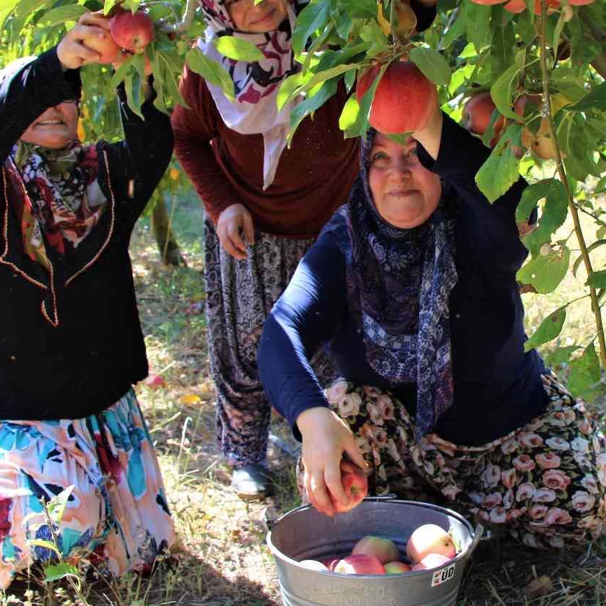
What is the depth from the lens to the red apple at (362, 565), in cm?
184.4
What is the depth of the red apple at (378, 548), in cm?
196.5
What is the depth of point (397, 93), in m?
1.283
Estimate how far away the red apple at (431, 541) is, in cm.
186.3
